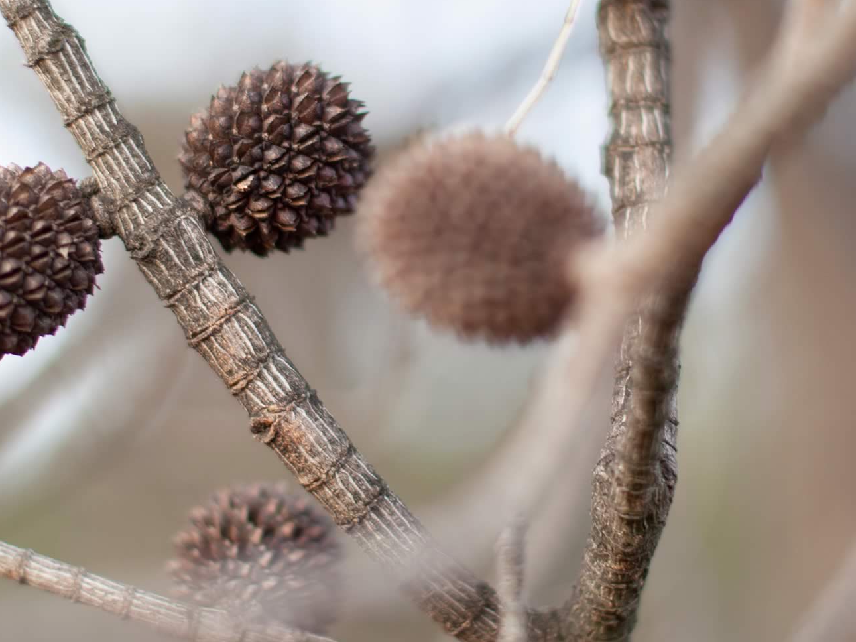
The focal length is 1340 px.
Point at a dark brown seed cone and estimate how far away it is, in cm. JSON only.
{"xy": [477, 237], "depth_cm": 13.8}
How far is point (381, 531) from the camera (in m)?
0.174
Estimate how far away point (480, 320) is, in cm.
13.6
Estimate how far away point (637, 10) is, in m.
0.200
